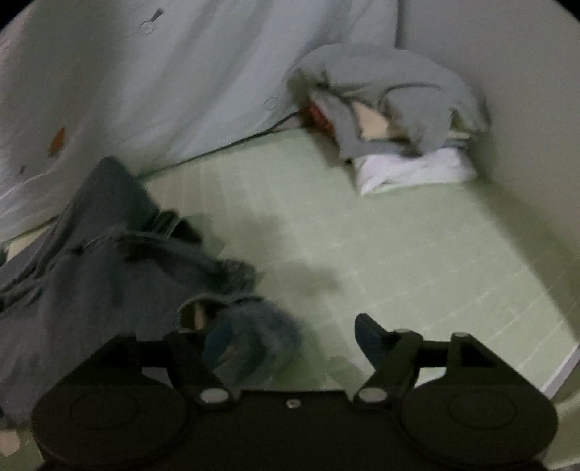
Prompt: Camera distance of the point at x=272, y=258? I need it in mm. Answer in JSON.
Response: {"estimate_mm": 317}

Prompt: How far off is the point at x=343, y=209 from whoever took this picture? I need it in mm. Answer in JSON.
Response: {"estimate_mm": 372}

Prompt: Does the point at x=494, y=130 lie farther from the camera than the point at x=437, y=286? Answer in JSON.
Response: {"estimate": true}

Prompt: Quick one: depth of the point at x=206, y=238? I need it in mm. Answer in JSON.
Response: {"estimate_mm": 353}

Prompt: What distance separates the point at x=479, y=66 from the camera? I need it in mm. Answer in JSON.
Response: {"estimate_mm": 306}

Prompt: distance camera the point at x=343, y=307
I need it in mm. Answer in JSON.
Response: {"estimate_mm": 260}

